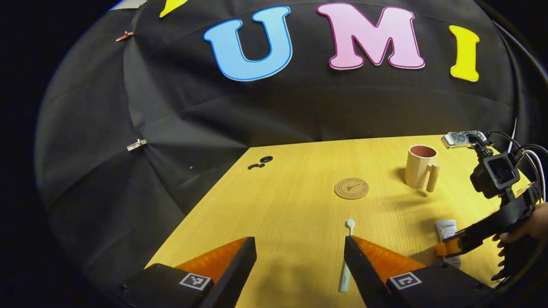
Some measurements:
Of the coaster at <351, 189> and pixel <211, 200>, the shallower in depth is the coaster at <351, 189>.
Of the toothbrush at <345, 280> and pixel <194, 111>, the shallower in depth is the toothbrush at <345, 280>.
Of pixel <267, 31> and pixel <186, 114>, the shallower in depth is pixel <267, 31>.
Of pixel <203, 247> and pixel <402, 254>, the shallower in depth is pixel <402, 254>.
